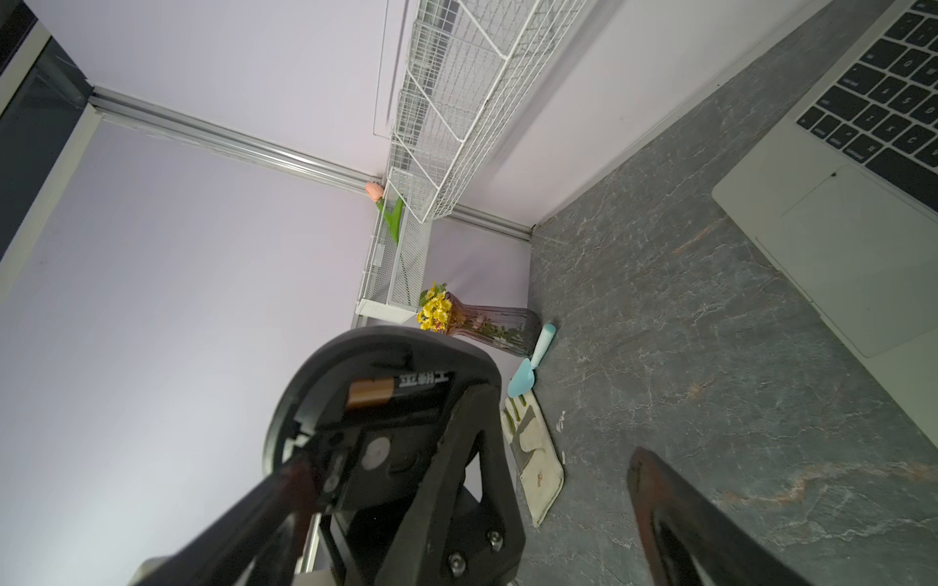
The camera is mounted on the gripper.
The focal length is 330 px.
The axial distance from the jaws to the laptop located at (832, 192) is 24.2 centimeters.
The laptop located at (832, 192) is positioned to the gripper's right.
